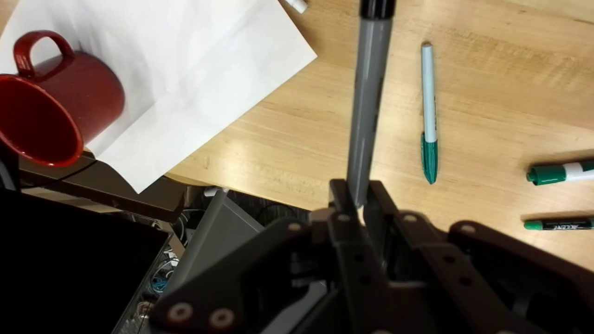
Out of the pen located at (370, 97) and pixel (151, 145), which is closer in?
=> the pen located at (370, 97)
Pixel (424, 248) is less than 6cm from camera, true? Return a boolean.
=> false
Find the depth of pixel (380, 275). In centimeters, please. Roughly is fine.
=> 9cm
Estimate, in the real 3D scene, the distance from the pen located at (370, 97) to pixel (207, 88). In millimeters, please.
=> 240mm
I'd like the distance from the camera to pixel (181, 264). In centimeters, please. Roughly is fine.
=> 119cm
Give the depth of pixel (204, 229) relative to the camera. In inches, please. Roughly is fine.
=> 52in
